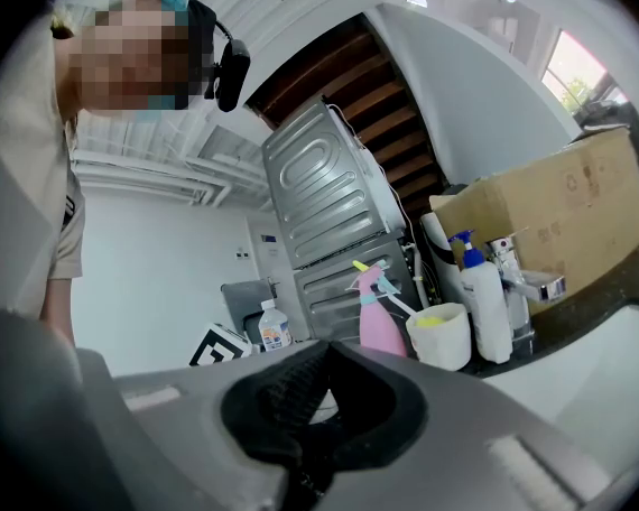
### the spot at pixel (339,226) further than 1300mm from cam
nope

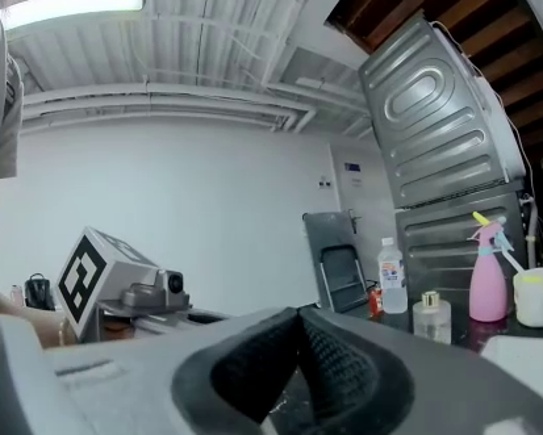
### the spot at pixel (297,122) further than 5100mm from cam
nope

